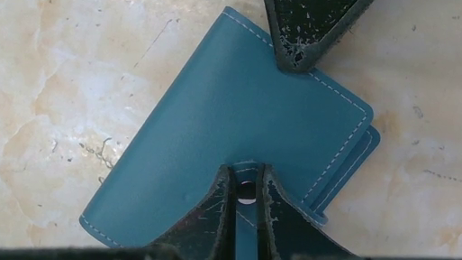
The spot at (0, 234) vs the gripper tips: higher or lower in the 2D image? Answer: lower
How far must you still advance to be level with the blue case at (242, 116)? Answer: 18 mm
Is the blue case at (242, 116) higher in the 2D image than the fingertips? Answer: yes
